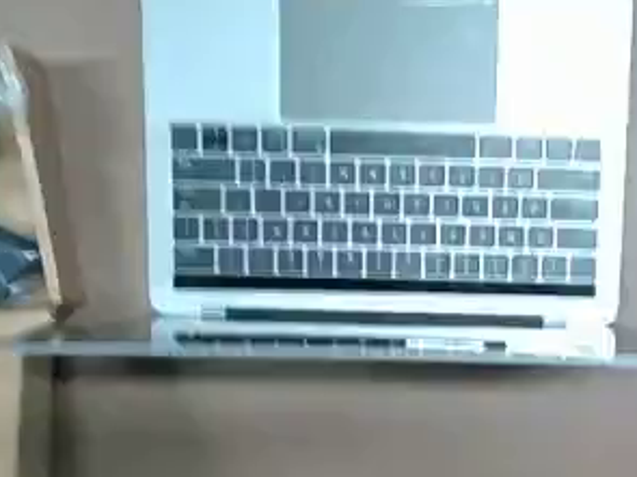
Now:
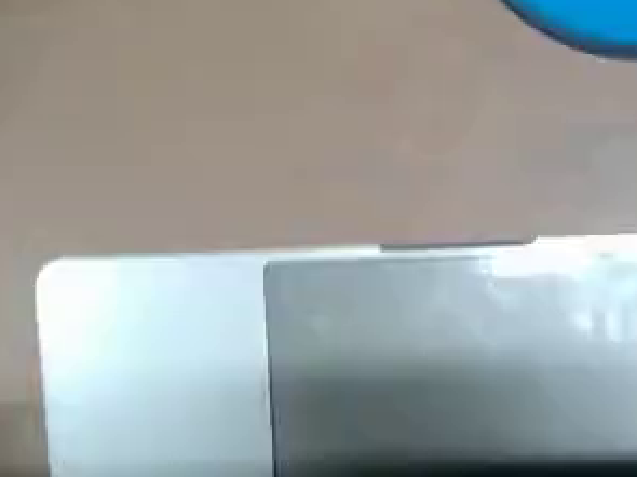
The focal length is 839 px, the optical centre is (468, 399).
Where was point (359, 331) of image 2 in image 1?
[332, 27]
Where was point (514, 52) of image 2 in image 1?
out of view
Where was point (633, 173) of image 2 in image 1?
out of view
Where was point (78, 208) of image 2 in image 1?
out of view
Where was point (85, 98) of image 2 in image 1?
out of view
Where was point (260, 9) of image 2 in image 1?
out of view
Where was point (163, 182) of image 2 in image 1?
out of view
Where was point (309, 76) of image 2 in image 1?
out of view
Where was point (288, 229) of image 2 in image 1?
out of view
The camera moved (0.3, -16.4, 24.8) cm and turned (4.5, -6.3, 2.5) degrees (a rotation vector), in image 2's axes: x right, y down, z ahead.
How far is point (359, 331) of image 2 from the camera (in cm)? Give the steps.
Match in image 1: (332, 27)
Lens distortion: small
Without the rotation = (332, 27) rotated by (-4.5, 6.3, -2.5) degrees = (414, 111)
Disparity in y = 111 − 331 = -220 px
Pixels from centre = 111 − 399 = -288 px
Depth = (focal length × move down − pixels from centre × move ahead) ÷ disparity = (839 × (-16.4) − (-288) × 24.8) ÷ (-220) = (-13759.6 − (-7142.4)) ÷ (-220) = -6617.2 ÷ (-220) = 30.1 cm
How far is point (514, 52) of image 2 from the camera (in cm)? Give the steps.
Match in image 1: out of view, so can't triangulate
Depth ≈ 28.9 cm
